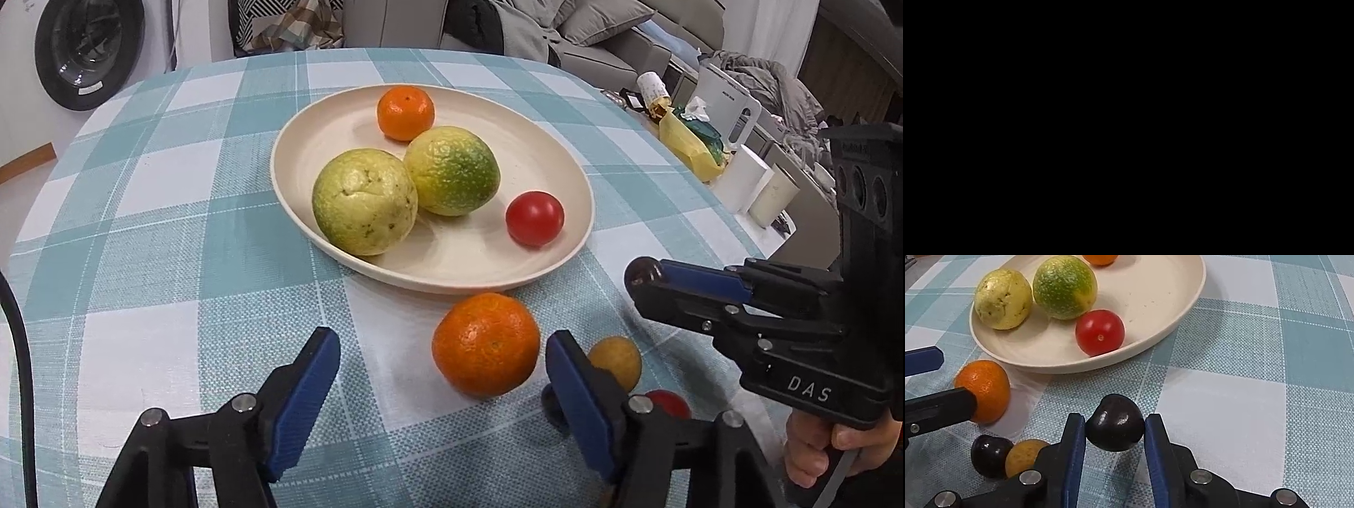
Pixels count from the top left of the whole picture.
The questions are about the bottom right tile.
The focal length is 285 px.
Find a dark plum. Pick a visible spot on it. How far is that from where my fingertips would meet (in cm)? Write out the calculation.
Where the fingertips would meet: pixel (1116, 432), depth ~ 12.9 cm
Dark plum: pixel (1115, 422), depth ~ 11.8 cm
Forward = object depth - fingertip depth = 11.8 - 12.9 = -1.1 cm
Right of the fingertips ~ 0.0 cm
Down from the fingertips ~ -0.8 cm
Total distance = sqrt(forward**2 + right**2 + down**2) = sqrt((-1.1)**2 + 0.0**2 + (-0.8)**2) = 1.4 cm
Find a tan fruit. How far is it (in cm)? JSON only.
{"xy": [1026, 457], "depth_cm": 12.5}
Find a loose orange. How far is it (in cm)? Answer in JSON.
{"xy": [985, 389], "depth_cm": 15.3}
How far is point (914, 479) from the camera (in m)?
0.15
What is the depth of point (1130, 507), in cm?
12.5
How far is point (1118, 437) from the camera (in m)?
0.12
